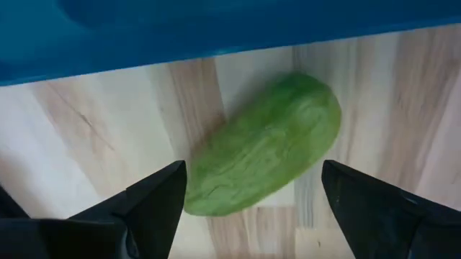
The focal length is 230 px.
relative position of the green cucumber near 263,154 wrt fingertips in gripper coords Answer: right 0.5 centimeters, up 0.5 centimeters and forward 1.0 centimeters
